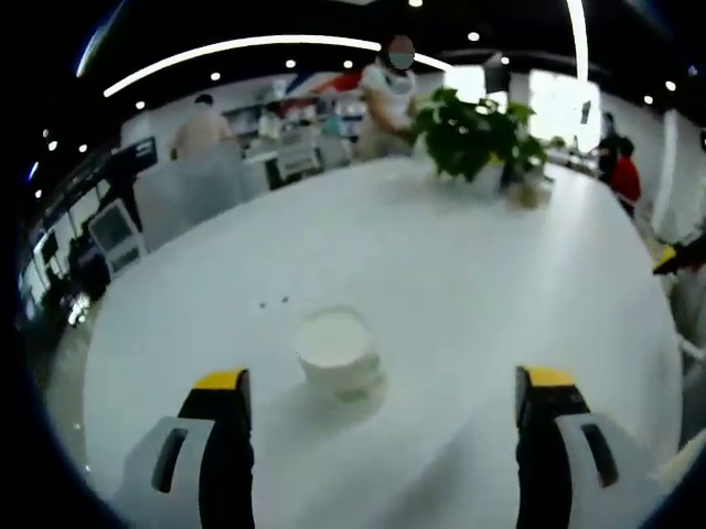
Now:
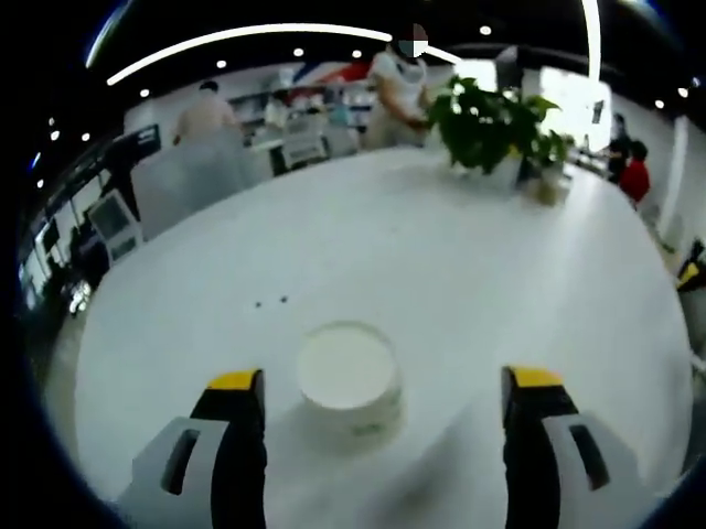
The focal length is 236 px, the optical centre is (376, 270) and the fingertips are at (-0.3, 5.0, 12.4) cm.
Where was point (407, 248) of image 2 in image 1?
[396, 253]
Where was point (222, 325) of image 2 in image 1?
[226, 326]
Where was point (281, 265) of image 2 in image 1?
[280, 272]
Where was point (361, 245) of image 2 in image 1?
[354, 252]
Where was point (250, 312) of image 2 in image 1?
[251, 314]
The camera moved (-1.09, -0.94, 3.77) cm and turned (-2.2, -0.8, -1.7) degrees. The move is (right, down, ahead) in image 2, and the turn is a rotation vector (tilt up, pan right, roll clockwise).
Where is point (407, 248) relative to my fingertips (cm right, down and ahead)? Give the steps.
Match in image 1: (396, 253)
Lens distortion: small
With the camera's turn undone = (396, 253) rotated by (2.2, 0.8, 1.7) degrees = (400, 244)
Parallax in x = 400 − 407 = -7 px, too small to triangulate
Depth ≈ 33.2 cm
Right of the camera = (x − centre x) × depth / focal length = (407 − 376) × 33.2 / 236 = 4.4 cm
Down from the camera = (y − centre y) × depth / focal length = (248 − 270) × 33.2 / 236 = -3.1 cm
Offset = (right, down, depth) − fingertips = (4.4, -3.1, 33.2) − (-0.3, 5.0, 12.4) = (4.7, -8.1, 20.8) cm
Between the fingers? no
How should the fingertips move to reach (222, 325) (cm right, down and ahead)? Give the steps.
Match in image 1: (226, 326)
Lens distortion: too large to triangulate
Depth ≈ 23.1 cm
Right of the camera ≈ -18.4 cm
Down from the camera ≈ 6.6 cm
Offset = (right, down, depth) − fingertips = (-18.4, 6.6, 23.1) − (-0.3, 5.0, 12.4) = (-18.1, 1.6, 10.7) cm
Between the fingers? no
